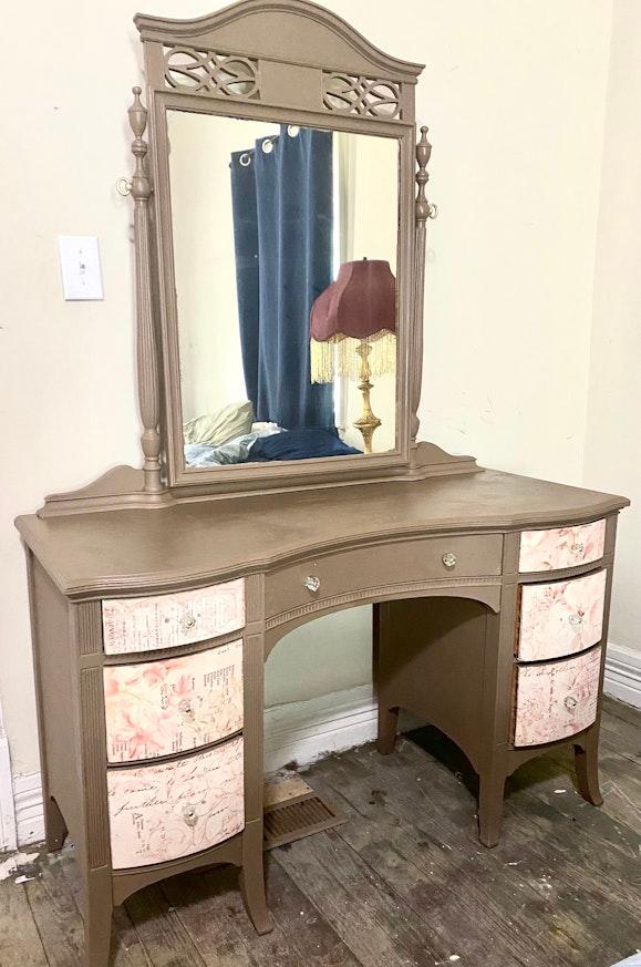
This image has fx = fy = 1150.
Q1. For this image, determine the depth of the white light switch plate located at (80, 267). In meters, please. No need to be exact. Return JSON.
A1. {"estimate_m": 2.08}

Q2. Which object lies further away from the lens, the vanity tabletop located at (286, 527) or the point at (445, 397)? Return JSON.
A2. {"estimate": "point at (445, 397)"}

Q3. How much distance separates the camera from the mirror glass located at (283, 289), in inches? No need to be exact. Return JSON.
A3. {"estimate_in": 87}

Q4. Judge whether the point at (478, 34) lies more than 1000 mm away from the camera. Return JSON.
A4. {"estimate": true}

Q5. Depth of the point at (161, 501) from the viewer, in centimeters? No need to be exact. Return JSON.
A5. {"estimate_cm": 214}

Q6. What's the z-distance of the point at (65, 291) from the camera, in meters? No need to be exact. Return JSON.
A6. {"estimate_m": 2.07}

